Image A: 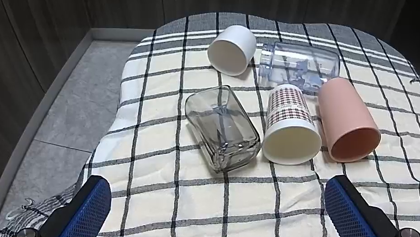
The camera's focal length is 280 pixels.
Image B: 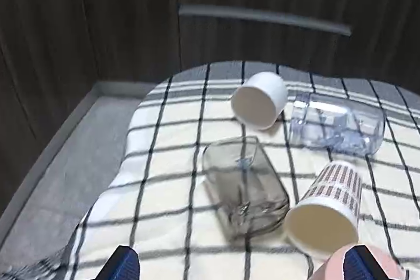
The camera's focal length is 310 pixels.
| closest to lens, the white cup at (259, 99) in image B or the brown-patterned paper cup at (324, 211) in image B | brown-patterned paper cup |
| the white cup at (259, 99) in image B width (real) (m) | 0.063 |
